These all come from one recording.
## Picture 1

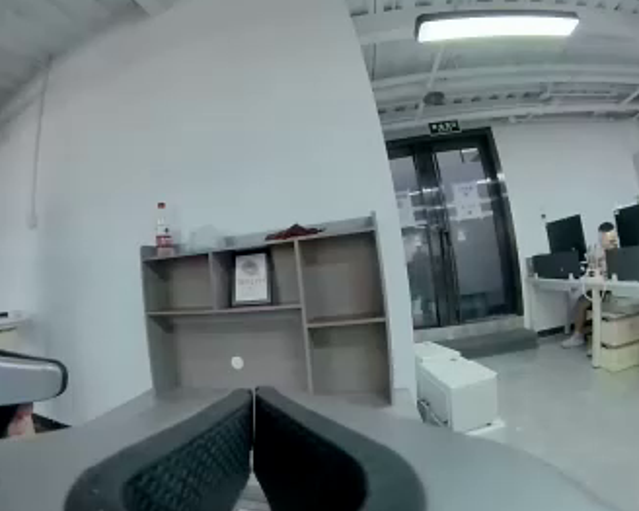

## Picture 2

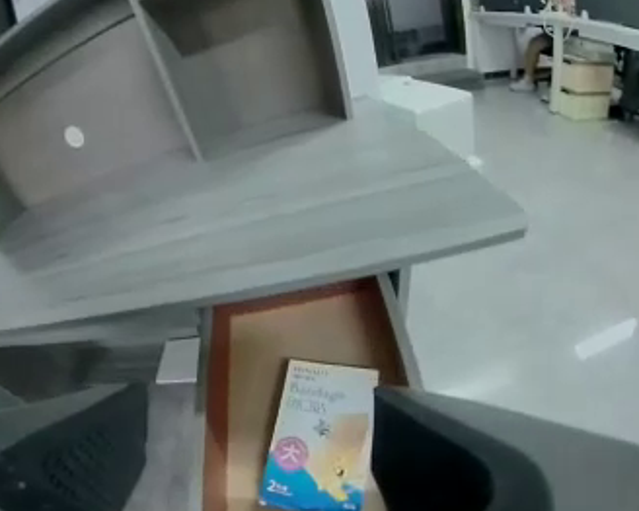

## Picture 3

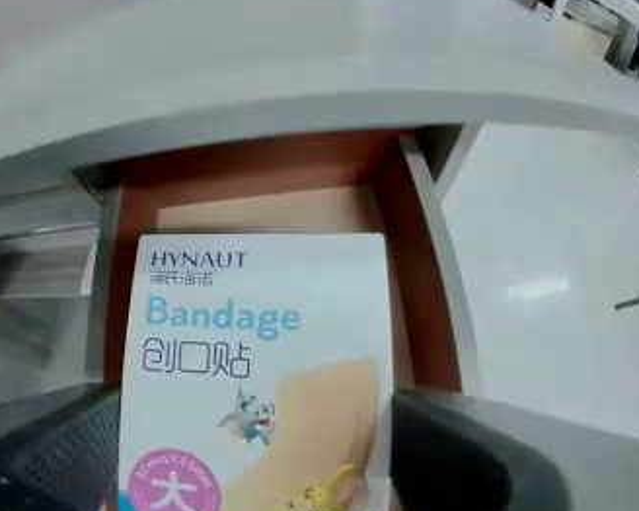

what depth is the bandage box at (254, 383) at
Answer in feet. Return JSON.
{"answer_ft": 0.3}
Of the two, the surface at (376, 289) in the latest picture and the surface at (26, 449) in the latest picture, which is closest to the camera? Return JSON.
{"answer": "surface at (26, 449) in the latest picture"}
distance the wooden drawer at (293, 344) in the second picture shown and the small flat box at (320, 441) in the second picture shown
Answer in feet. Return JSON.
{"answer_ft": 0.3}
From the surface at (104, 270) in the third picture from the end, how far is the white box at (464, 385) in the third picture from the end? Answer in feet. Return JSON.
{"answer_ft": 6.2}
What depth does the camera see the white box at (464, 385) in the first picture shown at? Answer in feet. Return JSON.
{"answer_ft": 4.6}
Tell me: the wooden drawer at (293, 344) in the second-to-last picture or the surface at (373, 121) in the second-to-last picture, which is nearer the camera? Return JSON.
{"answer": "wooden drawer at (293, 344) in the second-to-last picture"}
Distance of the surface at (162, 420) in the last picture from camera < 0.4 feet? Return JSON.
{"answer": true}
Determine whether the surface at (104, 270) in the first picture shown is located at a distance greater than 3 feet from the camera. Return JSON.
{"answer": true}
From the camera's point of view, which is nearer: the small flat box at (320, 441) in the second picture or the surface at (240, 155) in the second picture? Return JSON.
{"answer": "small flat box at (320, 441) in the second picture"}
